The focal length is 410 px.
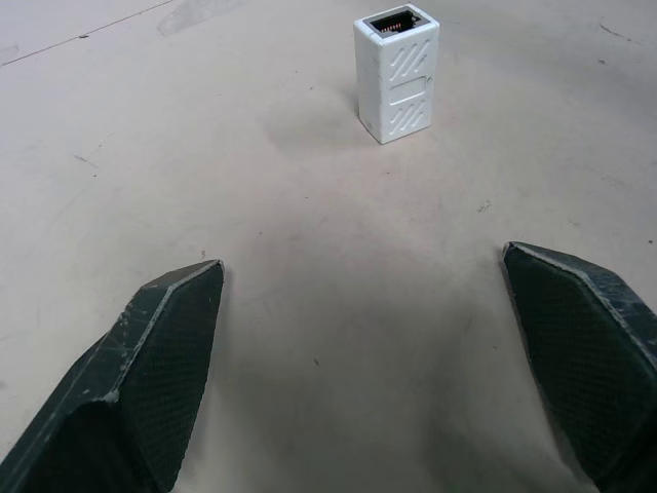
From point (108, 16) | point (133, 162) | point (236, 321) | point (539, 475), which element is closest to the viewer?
point (539, 475)

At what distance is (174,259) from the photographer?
0.113 m

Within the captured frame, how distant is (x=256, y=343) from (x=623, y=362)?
7.1cm

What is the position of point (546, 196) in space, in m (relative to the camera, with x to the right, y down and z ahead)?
(0.061, -0.014, 0.112)

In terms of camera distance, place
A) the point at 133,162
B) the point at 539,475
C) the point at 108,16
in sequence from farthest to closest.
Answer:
the point at 108,16 → the point at 133,162 → the point at 539,475

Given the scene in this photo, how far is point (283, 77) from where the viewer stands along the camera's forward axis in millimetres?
161

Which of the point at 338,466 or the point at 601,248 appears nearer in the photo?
the point at 338,466

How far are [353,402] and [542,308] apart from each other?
1.69 inches

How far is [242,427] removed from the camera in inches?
3.34

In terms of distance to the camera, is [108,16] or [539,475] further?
[108,16]

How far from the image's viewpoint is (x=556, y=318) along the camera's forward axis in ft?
0.247

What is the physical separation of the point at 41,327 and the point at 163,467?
0.203 feet

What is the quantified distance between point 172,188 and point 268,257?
0.045 metres

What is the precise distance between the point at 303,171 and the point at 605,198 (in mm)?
86

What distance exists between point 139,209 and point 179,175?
0.017 m

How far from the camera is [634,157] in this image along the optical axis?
0.383ft

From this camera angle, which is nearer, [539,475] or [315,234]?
[539,475]

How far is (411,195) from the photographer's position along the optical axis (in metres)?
0.118

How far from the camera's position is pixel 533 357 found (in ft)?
0.273

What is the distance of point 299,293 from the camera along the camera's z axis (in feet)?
0.337

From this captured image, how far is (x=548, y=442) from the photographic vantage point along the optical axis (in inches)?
3.07

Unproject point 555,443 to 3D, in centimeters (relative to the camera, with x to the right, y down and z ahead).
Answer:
(4.4, 3.8, 7.8)

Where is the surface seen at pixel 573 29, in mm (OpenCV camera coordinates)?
(98, -87, 160)
